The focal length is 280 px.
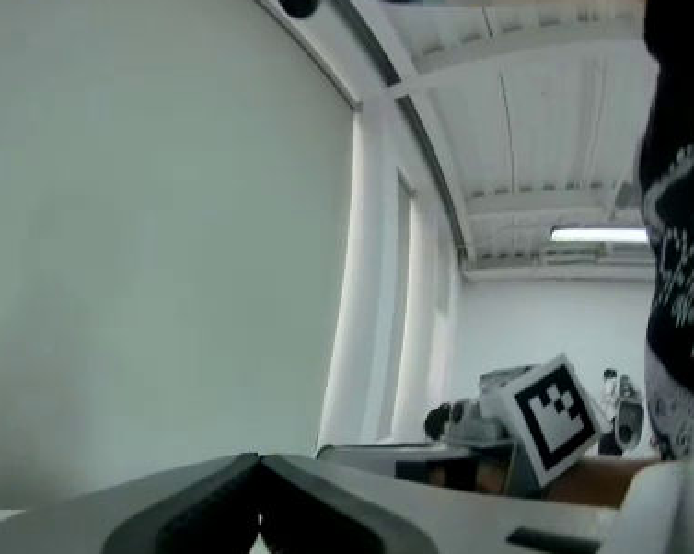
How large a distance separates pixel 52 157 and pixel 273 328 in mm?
764

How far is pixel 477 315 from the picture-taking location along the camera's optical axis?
3971mm

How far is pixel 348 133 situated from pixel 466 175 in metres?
1.928

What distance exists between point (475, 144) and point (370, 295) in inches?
83.05

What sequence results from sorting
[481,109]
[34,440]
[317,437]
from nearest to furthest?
[34,440] → [317,437] → [481,109]

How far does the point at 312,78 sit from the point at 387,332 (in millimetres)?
1272

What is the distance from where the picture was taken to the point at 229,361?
706 millimetres

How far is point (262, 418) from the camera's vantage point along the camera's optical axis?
0.810 metres

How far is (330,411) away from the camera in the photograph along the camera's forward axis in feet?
3.741

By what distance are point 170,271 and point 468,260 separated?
163.37 inches

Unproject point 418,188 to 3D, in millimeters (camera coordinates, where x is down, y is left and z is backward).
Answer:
(-814, -676, -2661)

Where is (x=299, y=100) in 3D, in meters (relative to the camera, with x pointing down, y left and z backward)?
(-0.764, 0.163, -1.120)

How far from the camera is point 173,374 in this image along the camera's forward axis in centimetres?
54.5

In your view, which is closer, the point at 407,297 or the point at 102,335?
the point at 102,335

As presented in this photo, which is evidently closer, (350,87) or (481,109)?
(350,87)

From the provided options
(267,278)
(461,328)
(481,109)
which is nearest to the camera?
(267,278)

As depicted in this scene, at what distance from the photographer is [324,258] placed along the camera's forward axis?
3.928 ft

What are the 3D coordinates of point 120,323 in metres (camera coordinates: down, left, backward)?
(0.084, 0.462, -0.442)

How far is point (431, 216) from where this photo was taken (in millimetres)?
2585

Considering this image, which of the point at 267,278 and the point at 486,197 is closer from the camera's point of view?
the point at 267,278

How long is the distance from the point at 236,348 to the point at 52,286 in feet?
1.664

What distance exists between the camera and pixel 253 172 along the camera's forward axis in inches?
33.07

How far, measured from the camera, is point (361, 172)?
1.542 m
